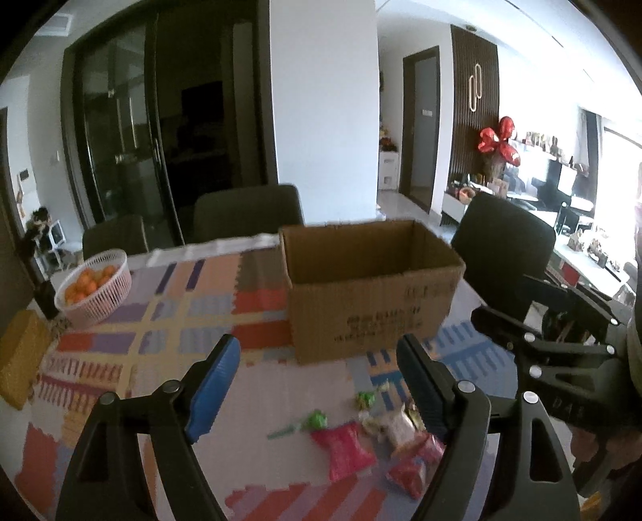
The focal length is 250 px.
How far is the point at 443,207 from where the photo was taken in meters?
2.33

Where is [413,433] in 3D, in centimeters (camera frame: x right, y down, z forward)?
(11.1, 18.8, 22.8)

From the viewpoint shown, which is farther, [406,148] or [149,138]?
[406,148]

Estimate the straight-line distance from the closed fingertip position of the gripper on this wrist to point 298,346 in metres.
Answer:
0.20

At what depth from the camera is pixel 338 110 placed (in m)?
1.15

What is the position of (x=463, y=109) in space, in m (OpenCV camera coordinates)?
(1.468, -1.648, 1.759)

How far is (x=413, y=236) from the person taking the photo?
1.350 feet

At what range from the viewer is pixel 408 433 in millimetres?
228

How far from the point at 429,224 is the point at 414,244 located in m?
2.42

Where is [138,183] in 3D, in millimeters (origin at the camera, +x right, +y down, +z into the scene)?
(-1231, -614, 1282)

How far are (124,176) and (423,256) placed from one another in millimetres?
1851

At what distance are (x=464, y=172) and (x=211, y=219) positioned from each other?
2565 millimetres

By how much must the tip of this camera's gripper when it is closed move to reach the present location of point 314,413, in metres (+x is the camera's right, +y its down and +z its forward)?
(-0.004, 0.134, 0.131)

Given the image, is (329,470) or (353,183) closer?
(329,470)

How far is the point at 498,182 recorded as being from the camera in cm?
205.0

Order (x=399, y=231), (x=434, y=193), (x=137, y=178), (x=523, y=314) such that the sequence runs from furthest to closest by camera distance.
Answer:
(x=434, y=193)
(x=137, y=178)
(x=523, y=314)
(x=399, y=231)

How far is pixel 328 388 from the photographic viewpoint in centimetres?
31.4

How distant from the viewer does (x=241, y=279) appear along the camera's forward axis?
0.53 metres

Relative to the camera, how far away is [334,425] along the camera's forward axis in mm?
268

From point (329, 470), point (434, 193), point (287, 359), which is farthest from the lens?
point (434, 193)

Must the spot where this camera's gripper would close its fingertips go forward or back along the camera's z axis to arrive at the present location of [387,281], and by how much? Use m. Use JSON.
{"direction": "forward", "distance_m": 0.138}

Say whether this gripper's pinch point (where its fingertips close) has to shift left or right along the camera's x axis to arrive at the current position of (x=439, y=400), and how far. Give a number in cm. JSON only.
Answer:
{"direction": "right", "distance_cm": 4.1}

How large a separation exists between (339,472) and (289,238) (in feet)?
1.07

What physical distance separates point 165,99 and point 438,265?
5.670 ft

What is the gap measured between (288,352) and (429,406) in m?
0.32

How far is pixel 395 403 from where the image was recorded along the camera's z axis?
286 mm

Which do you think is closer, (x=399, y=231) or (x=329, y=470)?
(x=329, y=470)
